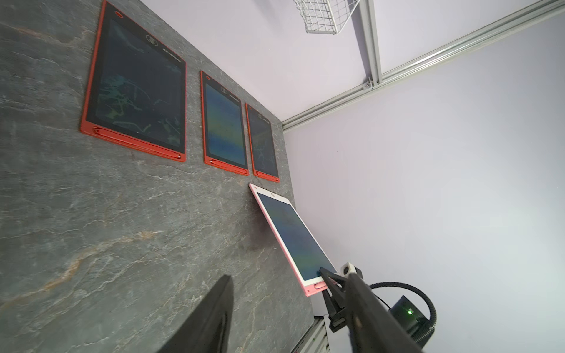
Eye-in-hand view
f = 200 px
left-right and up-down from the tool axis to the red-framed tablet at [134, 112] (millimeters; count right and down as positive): -234, -30
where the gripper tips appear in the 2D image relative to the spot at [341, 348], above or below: above
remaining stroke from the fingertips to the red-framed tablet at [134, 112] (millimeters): 253
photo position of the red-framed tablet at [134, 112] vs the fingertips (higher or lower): higher
